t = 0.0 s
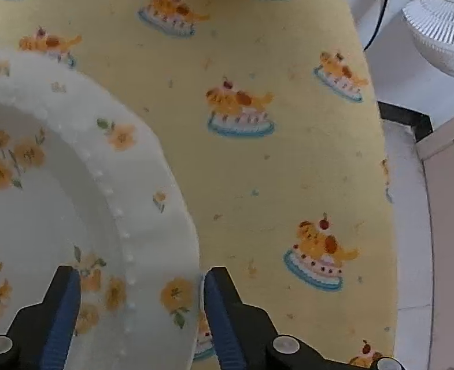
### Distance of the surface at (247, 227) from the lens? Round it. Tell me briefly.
Depth: 17 centimetres.

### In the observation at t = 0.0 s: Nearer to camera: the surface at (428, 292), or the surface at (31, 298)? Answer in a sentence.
The surface at (31, 298) is closest.

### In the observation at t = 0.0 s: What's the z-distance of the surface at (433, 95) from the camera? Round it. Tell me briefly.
Depth: 100 centimetres.

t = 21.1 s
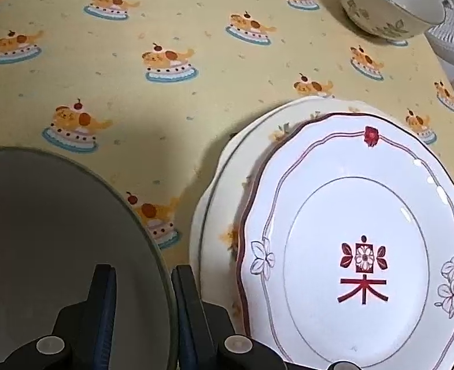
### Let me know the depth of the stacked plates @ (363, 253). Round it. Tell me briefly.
Roughly 20 centimetres.

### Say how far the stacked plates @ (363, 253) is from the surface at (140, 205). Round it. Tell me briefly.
About 14 centimetres.

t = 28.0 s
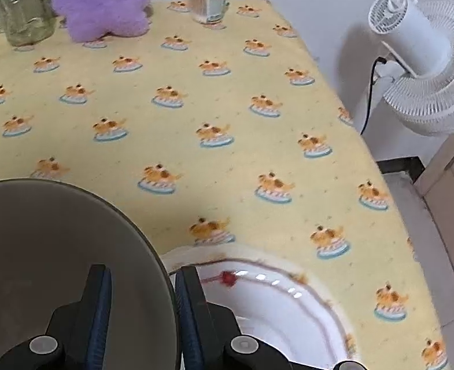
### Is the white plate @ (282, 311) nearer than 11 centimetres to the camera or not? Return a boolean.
false

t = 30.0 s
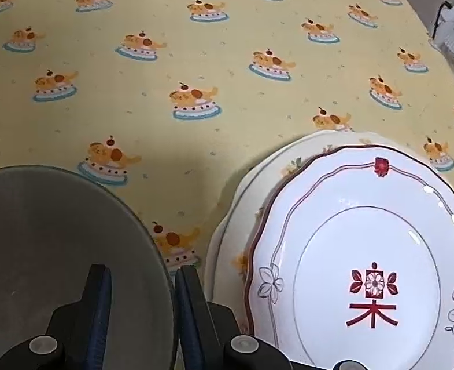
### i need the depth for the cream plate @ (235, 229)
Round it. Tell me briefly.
Around 19 centimetres.

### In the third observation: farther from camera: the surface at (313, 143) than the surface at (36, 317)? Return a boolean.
true

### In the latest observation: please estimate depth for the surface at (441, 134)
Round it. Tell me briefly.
Around 30 centimetres.

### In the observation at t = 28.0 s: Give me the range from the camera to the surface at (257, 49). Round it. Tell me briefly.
48 centimetres.

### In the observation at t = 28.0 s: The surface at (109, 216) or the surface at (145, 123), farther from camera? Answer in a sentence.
My answer is the surface at (145, 123).

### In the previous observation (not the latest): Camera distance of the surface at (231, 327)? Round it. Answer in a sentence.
The depth is 9 centimetres.

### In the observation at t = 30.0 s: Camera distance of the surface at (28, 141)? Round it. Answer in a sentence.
That's 24 centimetres.

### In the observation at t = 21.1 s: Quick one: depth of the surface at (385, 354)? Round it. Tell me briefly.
About 18 centimetres from the camera.

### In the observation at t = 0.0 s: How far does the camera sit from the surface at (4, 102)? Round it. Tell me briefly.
Estimated at 12 centimetres.

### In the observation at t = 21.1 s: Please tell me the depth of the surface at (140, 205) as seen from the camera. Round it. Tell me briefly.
About 20 centimetres from the camera.

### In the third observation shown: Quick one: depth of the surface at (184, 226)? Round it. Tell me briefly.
Around 32 centimetres.

